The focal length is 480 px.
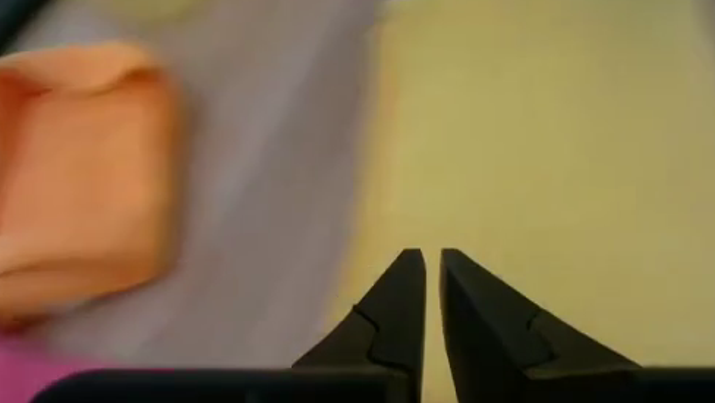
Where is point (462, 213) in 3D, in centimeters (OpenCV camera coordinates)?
(3.9, 0.4, 17.6)

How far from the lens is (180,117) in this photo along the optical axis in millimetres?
276

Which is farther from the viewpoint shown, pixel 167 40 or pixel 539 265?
pixel 167 40

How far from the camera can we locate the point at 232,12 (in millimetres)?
319

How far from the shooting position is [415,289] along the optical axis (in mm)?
83

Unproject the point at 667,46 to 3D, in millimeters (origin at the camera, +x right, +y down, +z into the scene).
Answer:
(130, -65, 188)

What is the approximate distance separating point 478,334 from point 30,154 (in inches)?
10.80

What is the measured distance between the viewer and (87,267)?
22.7cm

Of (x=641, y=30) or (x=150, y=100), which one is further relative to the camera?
(x=150, y=100)

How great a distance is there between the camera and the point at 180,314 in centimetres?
22.2

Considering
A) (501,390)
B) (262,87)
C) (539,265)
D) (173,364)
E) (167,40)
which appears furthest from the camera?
(167,40)

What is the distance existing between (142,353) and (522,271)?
17.0cm

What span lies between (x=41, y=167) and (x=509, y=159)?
0.780 ft

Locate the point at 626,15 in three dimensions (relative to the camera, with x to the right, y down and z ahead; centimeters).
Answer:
(11.8, -8.2, 19.7)

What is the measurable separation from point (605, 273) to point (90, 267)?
0.218m

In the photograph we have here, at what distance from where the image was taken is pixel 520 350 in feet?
0.202

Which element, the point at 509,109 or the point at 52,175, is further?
the point at 52,175

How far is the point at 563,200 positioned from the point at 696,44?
10.0 centimetres

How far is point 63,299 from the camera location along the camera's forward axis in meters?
0.234

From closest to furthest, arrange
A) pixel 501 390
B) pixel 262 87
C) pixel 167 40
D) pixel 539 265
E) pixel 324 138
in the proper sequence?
1. pixel 501 390
2. pixel 539 265
3. pixel 324 138
4. pixel 262 87
5. pixel 167 40

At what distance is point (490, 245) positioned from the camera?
165 mm

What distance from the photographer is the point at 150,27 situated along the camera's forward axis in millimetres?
348

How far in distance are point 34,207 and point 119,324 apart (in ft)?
0.250
